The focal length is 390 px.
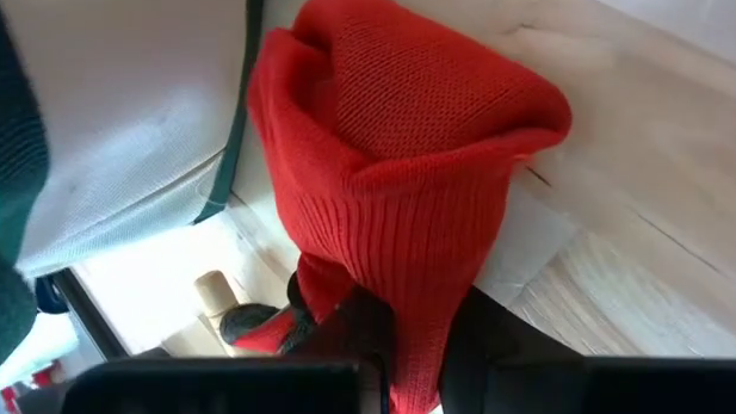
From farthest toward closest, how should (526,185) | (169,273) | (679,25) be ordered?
(169,273) > (526,185) > (679,25)

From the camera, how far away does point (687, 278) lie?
8.8cm

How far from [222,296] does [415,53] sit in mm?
167

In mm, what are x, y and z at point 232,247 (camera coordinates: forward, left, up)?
(219, 77, -23)

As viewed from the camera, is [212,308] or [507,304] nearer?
[507,304]

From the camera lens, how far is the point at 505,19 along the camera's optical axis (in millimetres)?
95

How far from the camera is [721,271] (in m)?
0.083

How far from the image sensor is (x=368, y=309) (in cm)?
7.5

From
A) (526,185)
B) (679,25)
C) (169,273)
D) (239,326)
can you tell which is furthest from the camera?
(169,273)

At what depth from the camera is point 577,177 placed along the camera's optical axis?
9.6cm

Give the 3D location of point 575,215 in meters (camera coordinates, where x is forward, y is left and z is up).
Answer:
(0.099, -0.054, -0.002)

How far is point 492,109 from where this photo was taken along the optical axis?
8.0 cm

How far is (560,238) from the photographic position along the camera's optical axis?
0.103 m

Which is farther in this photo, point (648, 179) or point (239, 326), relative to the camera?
point (239, 326)

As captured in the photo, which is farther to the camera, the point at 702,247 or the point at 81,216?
the point at 81,216

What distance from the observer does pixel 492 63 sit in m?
0.084

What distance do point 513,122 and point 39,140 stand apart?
0.384 ft

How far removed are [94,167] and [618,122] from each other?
14.3 cm

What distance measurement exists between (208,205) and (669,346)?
0.578ft

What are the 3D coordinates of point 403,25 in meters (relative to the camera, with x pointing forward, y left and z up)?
(0.091, -0.008, 0.043)

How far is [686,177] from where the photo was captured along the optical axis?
0.269ft

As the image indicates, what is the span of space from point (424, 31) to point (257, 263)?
6.13 inches
